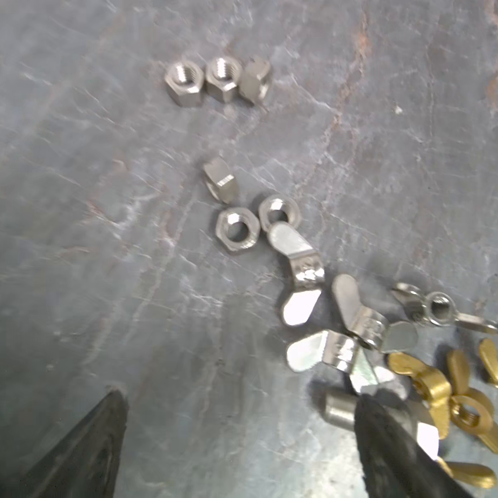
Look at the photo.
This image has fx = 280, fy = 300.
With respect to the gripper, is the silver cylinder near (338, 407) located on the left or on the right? right
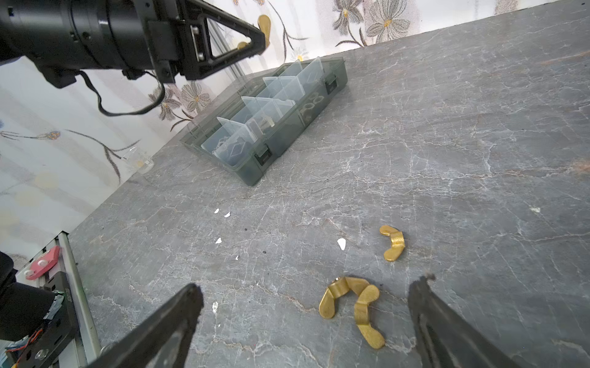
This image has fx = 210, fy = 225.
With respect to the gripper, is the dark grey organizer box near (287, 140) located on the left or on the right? left
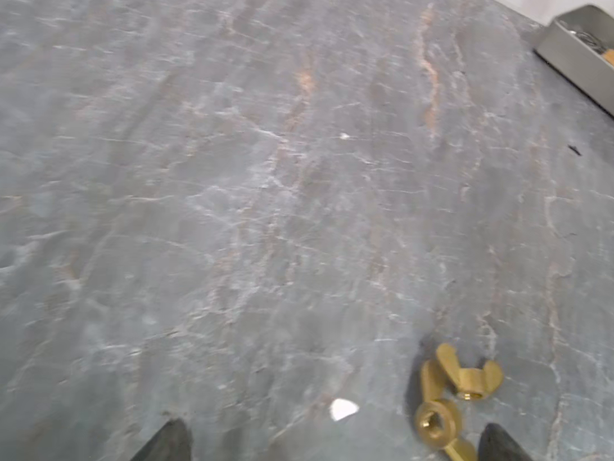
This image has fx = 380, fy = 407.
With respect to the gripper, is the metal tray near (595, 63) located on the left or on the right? right
